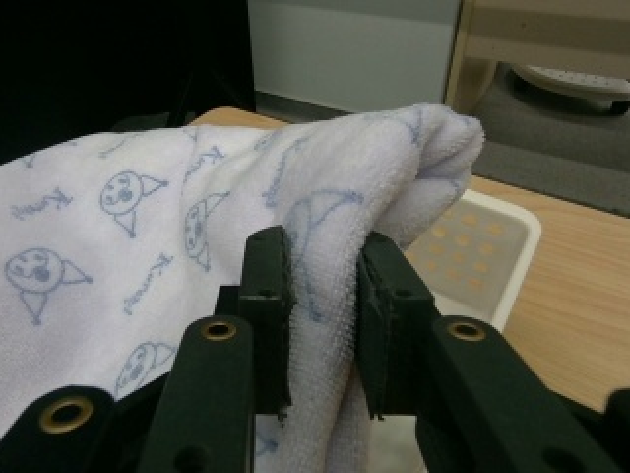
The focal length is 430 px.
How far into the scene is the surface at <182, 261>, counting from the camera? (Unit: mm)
It's 154 mm away.
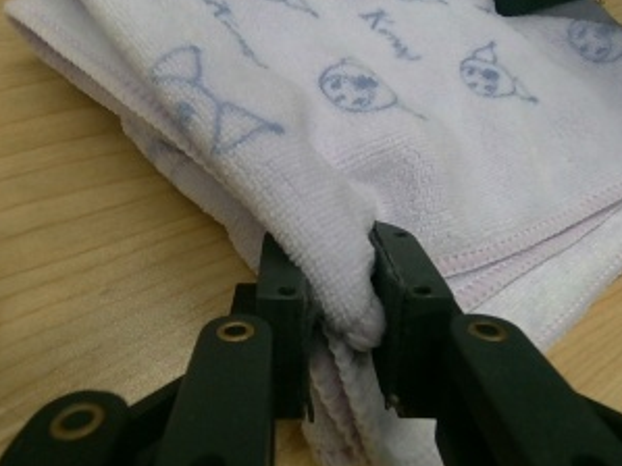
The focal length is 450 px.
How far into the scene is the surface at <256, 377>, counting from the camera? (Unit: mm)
It's 60 mm away.
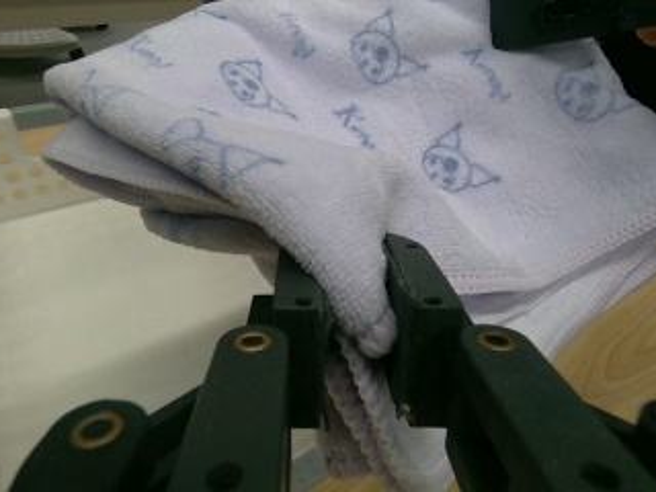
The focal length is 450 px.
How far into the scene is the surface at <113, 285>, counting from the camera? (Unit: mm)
It's 299 mm away.
